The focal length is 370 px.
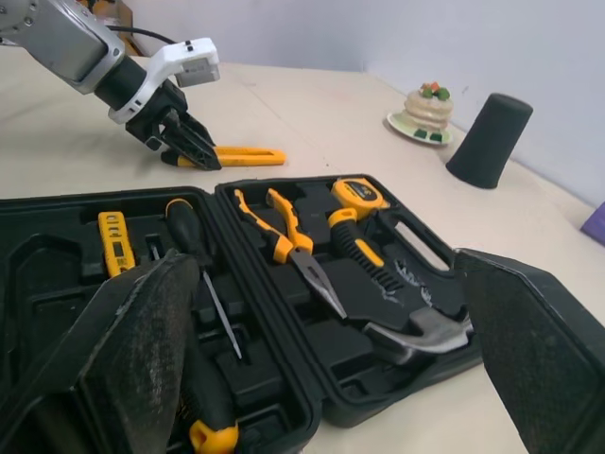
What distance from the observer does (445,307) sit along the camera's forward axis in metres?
0.278

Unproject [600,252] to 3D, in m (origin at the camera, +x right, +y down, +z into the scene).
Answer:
(0.371, 0.031, 0.453)

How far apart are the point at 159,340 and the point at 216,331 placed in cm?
16.1

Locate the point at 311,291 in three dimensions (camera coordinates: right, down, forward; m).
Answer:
(0.006, 0.045, 0.261)

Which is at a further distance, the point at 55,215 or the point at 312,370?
the point at 55,215

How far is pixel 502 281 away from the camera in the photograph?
0.078 m

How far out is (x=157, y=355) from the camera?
69 mm

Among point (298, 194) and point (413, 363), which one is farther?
point (298, 194)

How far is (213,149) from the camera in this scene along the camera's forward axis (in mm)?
393

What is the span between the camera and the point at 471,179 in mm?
533

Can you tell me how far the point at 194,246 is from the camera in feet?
0.883

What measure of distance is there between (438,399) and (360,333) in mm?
63

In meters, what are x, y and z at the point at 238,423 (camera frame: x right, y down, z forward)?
(-0.032, 0.099, 0.186)

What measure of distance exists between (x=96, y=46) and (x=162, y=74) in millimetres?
54

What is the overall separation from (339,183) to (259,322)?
7.72 inches

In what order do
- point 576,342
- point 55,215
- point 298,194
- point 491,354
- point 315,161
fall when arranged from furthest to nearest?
point 315,161
point 298,194
point 55,215
point 491,354
point 576,342

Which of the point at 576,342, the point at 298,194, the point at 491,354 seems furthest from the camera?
the point at 298,194

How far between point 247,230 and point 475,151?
389 millimetres

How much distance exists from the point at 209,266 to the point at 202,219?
55 millimetres

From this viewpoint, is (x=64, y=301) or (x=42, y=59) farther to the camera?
(x=42, y=59)

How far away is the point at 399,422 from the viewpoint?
21.4 cm

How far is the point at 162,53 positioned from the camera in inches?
13.31

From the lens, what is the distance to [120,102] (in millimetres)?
334
